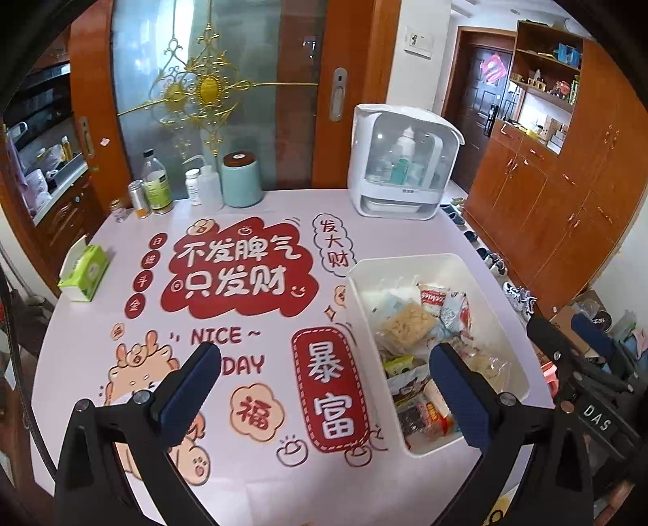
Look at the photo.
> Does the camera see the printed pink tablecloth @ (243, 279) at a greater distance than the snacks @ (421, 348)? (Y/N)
Y
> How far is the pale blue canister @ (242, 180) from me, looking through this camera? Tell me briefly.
57.5 centimeters from the camera.
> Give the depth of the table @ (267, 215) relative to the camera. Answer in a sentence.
The table @ (267, 215) sits about 61.9 centimeters away.
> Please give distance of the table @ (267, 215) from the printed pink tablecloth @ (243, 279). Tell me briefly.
Roughly 22.1 centimeters.
